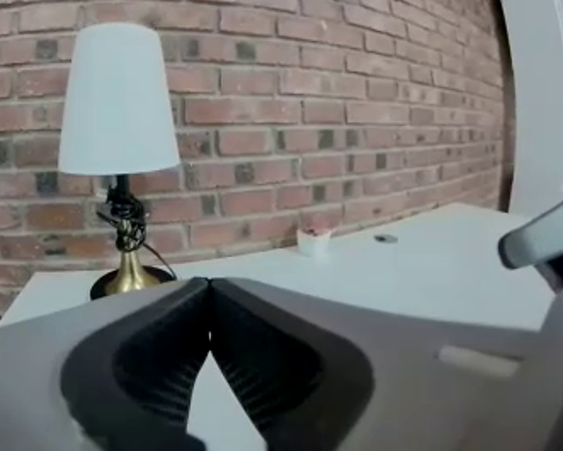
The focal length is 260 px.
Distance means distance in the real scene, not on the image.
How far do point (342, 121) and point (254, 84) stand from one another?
0.758ft

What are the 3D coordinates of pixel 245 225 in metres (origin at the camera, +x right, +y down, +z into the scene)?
(-0.070, 0.001, 0.523)

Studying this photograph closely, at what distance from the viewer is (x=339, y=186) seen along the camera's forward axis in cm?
61.1

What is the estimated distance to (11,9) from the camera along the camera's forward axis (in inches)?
6.59

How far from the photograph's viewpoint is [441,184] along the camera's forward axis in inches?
33.16

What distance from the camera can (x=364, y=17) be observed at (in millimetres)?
516

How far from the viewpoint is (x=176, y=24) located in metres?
0.33

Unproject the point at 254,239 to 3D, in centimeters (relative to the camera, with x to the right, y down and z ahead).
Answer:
(-5.5, 2.9, 54.3)

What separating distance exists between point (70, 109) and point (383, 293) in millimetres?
521

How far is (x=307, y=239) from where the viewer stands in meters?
0.54

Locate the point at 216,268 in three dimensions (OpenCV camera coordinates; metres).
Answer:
(-0.118, 0.083, 0.485)

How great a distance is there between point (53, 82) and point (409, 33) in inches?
35.07

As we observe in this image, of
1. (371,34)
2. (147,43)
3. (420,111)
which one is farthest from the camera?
(420,111)

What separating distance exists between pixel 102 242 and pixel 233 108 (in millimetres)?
350

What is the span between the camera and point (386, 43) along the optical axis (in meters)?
0.57

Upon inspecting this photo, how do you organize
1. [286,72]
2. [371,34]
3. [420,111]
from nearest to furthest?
[286,72]
[371,34]
[420,111]

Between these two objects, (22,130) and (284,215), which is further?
(284,215)

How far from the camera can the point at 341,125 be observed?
565 mm

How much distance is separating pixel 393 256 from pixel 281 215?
0.25m

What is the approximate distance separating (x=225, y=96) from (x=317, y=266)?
0.36 meters

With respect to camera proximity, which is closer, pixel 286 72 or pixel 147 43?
pixel 147 43

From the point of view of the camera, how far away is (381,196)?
69.7 cm

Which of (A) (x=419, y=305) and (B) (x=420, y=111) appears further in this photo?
(B) (x=420, y=111)
